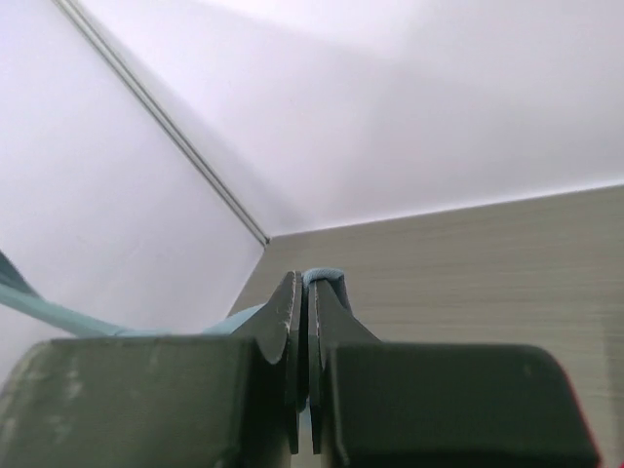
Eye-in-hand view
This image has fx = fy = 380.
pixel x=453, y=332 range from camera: 670 mm
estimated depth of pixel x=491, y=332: 653 mm
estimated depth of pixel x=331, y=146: 929 mm
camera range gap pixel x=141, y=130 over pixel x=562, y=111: 341 mm
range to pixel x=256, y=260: 1282 mm
